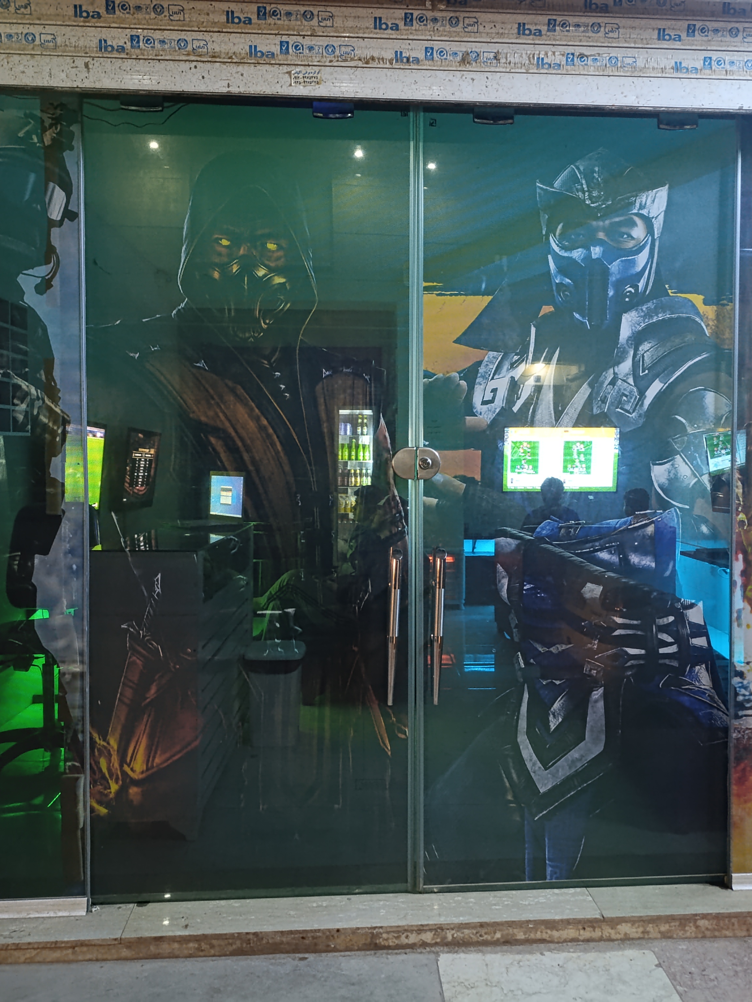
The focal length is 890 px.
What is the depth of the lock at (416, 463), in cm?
266.0
